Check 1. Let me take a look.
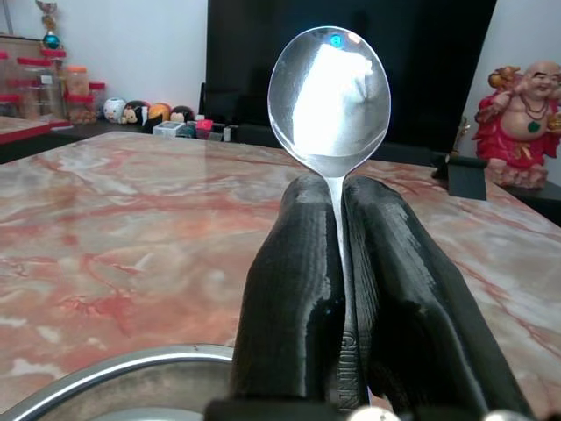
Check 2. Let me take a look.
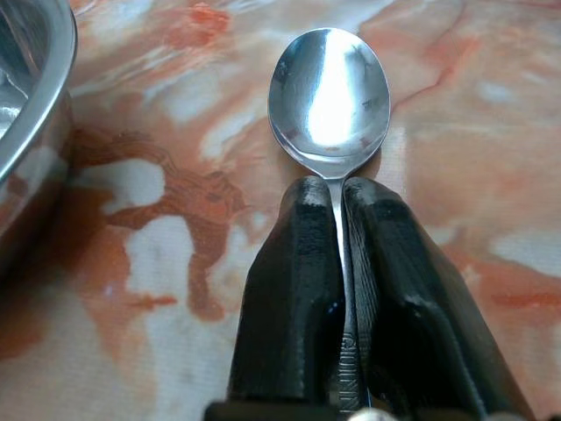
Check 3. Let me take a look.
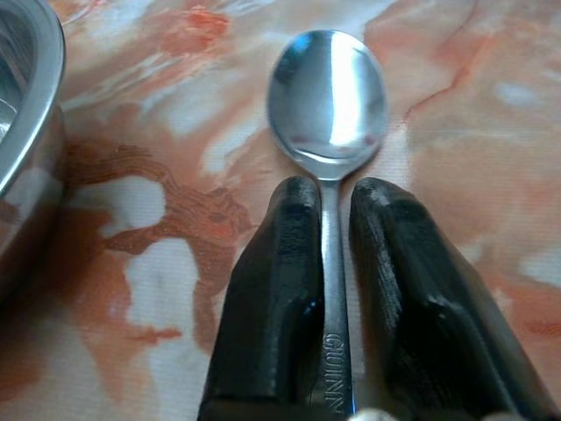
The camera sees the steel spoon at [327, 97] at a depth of 129mm.
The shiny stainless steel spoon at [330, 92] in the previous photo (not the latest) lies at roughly 127mm from the camera.
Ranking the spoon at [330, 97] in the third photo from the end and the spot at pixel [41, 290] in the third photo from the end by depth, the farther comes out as the spot at pixel [41, 290] in the third photo from the end.
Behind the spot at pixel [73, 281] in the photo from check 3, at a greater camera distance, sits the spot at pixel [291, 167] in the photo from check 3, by 21mm.
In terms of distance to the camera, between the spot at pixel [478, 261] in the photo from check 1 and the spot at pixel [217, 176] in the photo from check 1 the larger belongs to the spot at pixel [217, 176] in the photo from check 1.
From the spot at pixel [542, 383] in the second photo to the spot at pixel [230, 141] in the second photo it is 110mm.
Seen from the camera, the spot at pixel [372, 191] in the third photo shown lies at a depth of 97mm.
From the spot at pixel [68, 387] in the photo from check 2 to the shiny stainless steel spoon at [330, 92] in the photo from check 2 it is 117mm.
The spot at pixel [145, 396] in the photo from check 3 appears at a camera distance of 82mm.
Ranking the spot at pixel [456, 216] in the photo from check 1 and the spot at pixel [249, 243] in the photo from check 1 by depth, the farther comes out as the spot at pixel [456, 216] in the photo from check 1.
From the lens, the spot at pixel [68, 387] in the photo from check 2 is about 85mm away.
